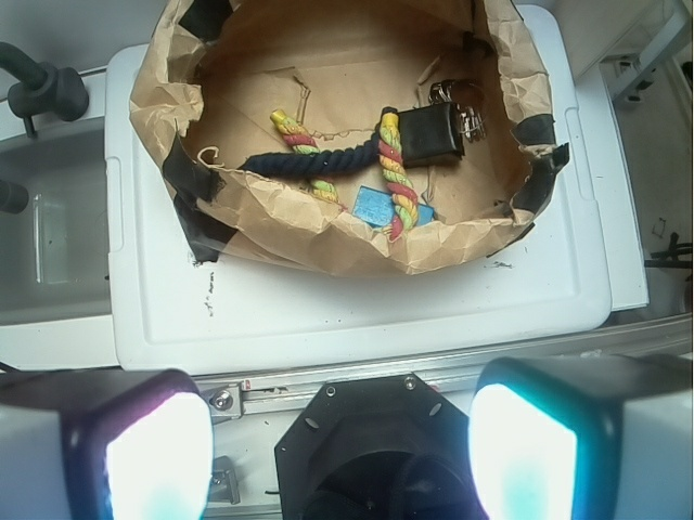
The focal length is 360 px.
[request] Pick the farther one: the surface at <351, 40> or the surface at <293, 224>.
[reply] the surface at <351, 40>
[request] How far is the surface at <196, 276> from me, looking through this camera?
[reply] 31.6 cm
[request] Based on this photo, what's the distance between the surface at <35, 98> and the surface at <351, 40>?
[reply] 29.8 cm
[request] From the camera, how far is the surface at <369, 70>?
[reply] 31.1 cm
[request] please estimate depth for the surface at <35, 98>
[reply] 30.4 cm
